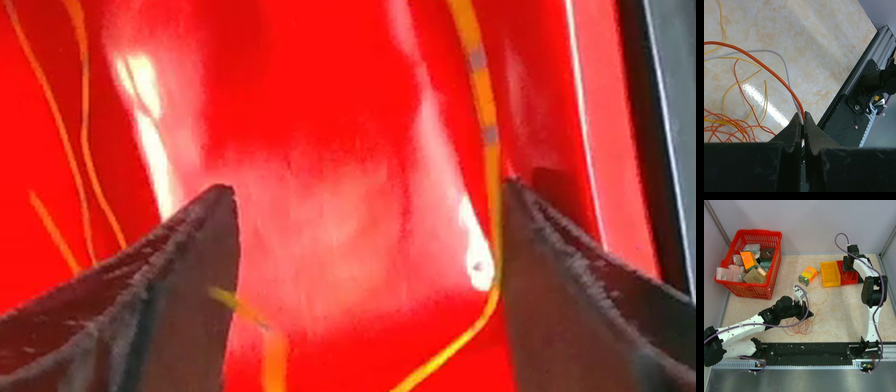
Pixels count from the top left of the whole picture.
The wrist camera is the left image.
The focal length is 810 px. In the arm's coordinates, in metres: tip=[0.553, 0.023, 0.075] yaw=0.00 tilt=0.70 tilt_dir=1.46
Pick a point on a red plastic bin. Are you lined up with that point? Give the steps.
Red plastic bin: at (247, 3)
Where the gripper would land if lowered vertically: (354, 140)
Offset right in the image ≈ -0.025 m
Offset up in the image ≈ 0.033 m
Image right, in the arm's axes = (cos(yaw), sin(yaw)) = (cos(0.00), sin(0.00)) = (1.000, 0.000)
Image up, in the arm's axes = (-sin(yaw), cos(yaw)) = (0.000, 1.000)
Move = offset right · image right + offset up · image up = -0.025 · (1.000, 0.000) + 0.033 · (0.000, 1.000) = (-0.025, 0.033) m
New position = tip + move = (0.553, 0.023) + (-0.025, 0.033) = (0.528, 0.056) m
Distance to move = √((-0.025)² + 0.033²) = 0.041 m
Lined up (within 0.02 m)? 0.041 ≥ 0.02, so no
